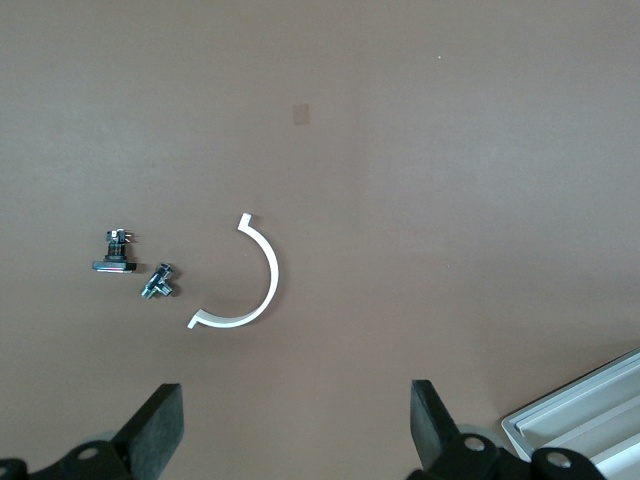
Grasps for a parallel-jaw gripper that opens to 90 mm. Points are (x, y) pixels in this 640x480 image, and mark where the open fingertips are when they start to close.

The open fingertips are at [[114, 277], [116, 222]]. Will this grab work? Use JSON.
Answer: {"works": true}

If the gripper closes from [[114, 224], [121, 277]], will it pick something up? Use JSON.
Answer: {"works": true}

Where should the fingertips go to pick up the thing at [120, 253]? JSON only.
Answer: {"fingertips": [[111, 224], [126, 278]]}

